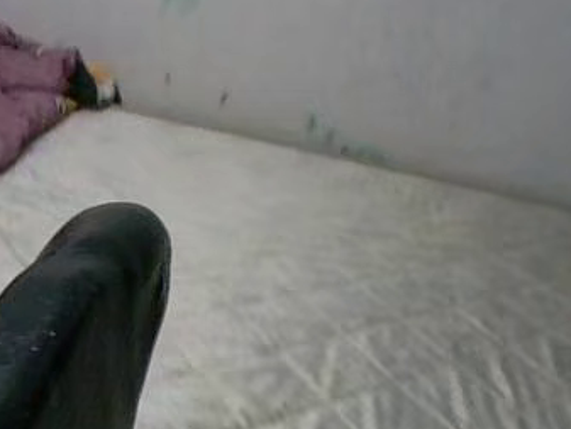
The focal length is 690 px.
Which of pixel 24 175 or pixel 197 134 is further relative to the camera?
pixel 197 134

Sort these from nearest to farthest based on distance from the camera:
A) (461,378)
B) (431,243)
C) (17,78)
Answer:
(461,378)
(431,243)
(17,78)

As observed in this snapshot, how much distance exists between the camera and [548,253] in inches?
43.41

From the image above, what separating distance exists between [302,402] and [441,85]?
0.774m

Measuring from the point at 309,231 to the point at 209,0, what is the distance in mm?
534

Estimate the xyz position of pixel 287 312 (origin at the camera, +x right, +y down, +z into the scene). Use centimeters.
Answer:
(0.2, 11.8, 83.9)

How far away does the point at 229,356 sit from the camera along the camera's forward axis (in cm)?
74.8

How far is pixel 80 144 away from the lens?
3.960 feet

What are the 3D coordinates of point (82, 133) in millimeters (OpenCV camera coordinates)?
(-360, -146, 1255)

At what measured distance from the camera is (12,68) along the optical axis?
4.298 ft

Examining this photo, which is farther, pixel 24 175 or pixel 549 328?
pixel 24 175

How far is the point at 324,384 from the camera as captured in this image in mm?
729

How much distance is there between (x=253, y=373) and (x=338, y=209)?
454 mm

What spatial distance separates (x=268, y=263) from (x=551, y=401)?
39.7 centimetres

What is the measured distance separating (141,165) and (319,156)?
35.1 centimetres

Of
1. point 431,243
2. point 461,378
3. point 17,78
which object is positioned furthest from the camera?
point 17,78

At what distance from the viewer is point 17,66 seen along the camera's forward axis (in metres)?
1.309

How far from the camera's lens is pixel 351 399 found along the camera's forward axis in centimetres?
71.6

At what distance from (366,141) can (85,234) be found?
1278mm

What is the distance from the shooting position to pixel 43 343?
68 millimetres

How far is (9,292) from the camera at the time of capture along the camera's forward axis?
0.077m

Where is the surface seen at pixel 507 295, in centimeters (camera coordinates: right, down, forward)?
(31.4, 11.5, 95.4)

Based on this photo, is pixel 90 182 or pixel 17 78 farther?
pixel 17 78
